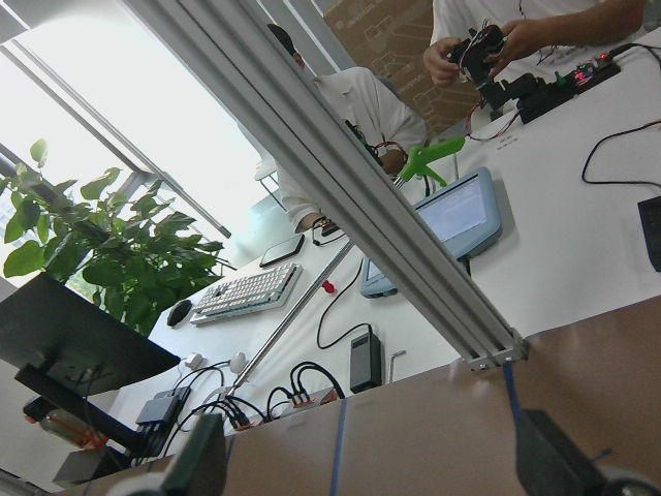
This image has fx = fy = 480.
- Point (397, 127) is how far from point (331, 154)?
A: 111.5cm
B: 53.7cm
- A
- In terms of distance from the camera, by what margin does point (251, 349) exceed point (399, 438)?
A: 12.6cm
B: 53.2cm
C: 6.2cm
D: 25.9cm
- B
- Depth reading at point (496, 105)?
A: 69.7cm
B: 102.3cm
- B
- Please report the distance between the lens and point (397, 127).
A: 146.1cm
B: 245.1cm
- A
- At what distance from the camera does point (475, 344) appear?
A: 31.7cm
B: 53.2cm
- B
